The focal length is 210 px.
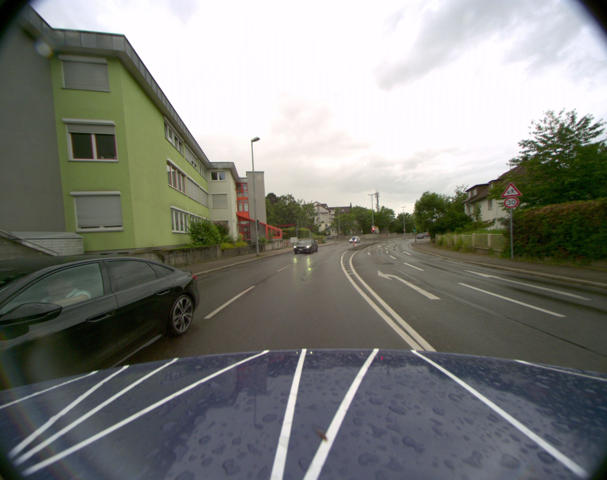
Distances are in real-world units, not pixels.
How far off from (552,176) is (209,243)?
22073 millimetres

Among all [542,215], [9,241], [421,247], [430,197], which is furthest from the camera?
[430,197]

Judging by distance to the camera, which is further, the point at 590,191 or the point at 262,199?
the point at 262,199

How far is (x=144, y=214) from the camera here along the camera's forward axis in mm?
11241

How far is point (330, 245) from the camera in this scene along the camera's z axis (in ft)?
137

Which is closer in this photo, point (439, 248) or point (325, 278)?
point (325, 278)

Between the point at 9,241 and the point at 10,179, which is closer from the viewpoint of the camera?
the point at 9,241

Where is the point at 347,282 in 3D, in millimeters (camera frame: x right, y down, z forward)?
(1632, 1520, 8111)

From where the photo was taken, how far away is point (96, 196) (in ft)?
31.9

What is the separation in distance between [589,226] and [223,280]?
566 inches

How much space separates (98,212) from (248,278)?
7.62 meters

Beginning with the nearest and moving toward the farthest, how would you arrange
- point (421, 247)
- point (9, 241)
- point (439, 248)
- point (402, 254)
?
1. point (9, 241)
2. point (402, 254)
3. point (439, 248)
4. point (421, 247)

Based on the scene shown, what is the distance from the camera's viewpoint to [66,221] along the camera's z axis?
9.56m

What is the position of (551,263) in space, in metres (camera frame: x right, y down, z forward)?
(11.26, 0.96, 9.74)

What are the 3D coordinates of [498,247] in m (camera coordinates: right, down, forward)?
(12.29, 0.31, 13.53)

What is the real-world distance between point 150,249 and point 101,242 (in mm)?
2087

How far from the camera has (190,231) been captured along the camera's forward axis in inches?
622

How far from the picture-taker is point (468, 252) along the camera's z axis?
1673 cm

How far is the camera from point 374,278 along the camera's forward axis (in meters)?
8.86

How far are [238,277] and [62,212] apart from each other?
8301mm

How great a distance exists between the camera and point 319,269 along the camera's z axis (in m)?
11.7

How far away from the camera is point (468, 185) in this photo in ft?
148

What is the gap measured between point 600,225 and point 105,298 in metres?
13.9
